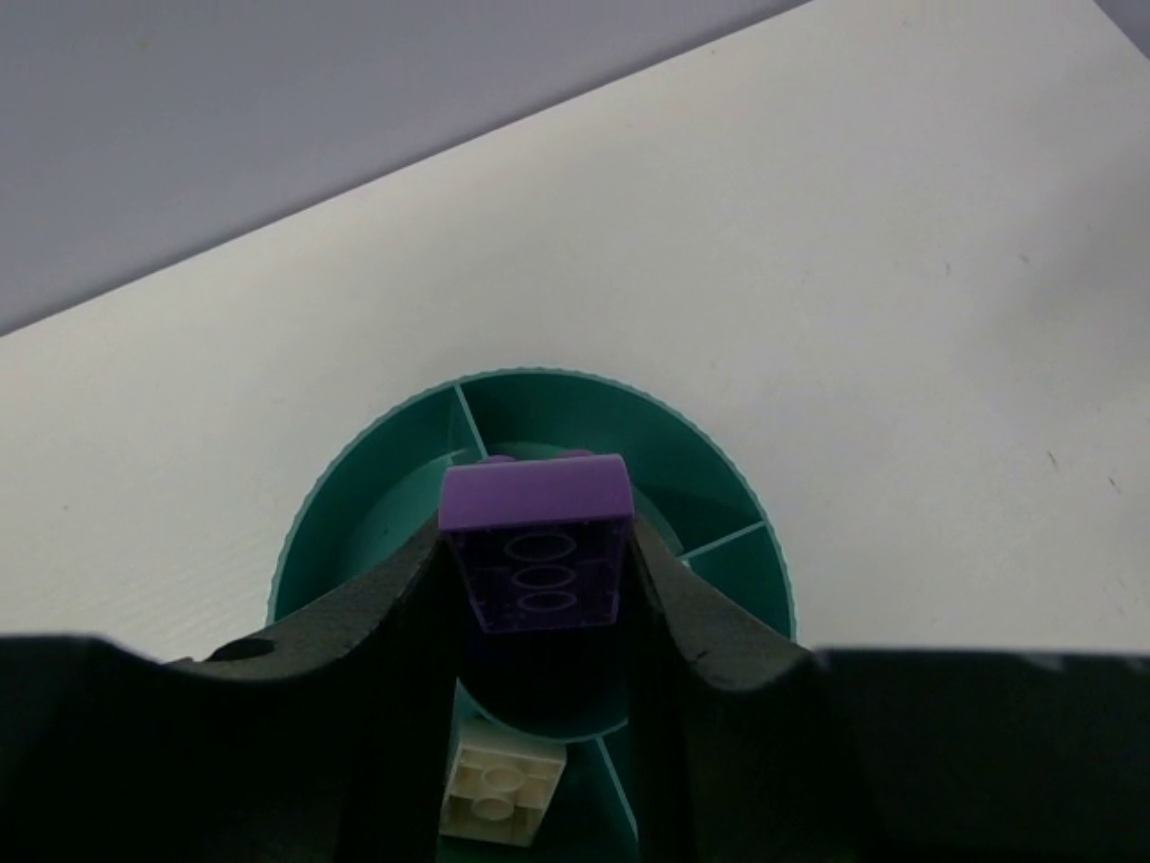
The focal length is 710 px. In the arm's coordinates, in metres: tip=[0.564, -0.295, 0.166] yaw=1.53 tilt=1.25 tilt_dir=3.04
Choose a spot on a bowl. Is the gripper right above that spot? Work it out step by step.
Bowl: pixel (360, 513)
Going straight down, the gripper lands at: (544, 519)
Error right in the image ~ -0.051 m
Error up in the image ~ 0.024 m
Image right, in the arm's axes = (cos(yaw), sin(yaw)) = (cos(1.53), sin(1.53)) = (0.041, 0.999)
Image up, in the arm's axes = (-sin(yaw), cos(yaw)) = (-0.999, 0.041)
Move = error right * image right + error up * image up = -0.051 * (0.041, 0.999) + 0.024 * (-0.999, 0.041) = (-0.026, -0.050) m
Goal = tip + move = (0.564, -0.295) + (-0.026, -0.050) = (0.538, -0.345) m
Distance to move = sqrt((-0.026)**2 + (-0.050)**2) = 0.056 m
Lined up (within 0.02 m)? 0.056 >= 0.02, so no
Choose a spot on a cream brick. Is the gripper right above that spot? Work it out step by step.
Cream brick: pixel (505, 791)
Going straight down, the gripper lands at: (544, 519)
Error right in the image ~ 0.001 m
Error up in the image ~ -0.061 m
Image right, in the arm's axes = (cos(yaw), sin(yaw)) = (cos(1.53), sin(1.53)) = (0.041, 0.999)
Image up, in the arm's axes = (-sin(yaw), cos(yaw)) = (-0.999, 0.041)
Move = error right * image right + error up * image up = 0.001 * (0.041, 0.999) + (-0.061) * (-0.999, 0.041) = (0.061, -0.002) m
Goal = tip + move = (0.564, -0.295) + (0.061, -0.002) = (0.625, -0.297) m
Distance to move = sqrt(0.061**2 + (-0.002)**2) = 0.061 m
Lined up (within 0.02 m)? 0.061 >= 0.02, so no
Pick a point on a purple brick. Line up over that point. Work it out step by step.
Purple brick: pixel (536, 509)
Going straight down, the gripper lands at: (544, 519)
Error right in the image ~ -0.006 m
Error up in the image ~ -0.006 m
Image right, in the arm's axes = (cos(yaw), sin(yaw)) = (cos(1.53), sin(1.53)) = (0.041, 0.999)
Image up, in the arm's axes = (-sin(yaw), cos(yaw)) = (-0.999, 0.041)
Move = error right * image right + error up * image up = -0.006 * (0.041, 0.999) + (-0.006) * (-0.999, 0.041) = (0.006, -0.006) m
Goal = tip + move = (0.564, -0.295) + (0.006, -0.006) = (0.570, -0.301) m
Distance to move = sqrt(0.006**2 + (-0.006)**2) = 0.008 m
Lined up before moving (within 0.02 m)? 0.008 < 0.02, so yes
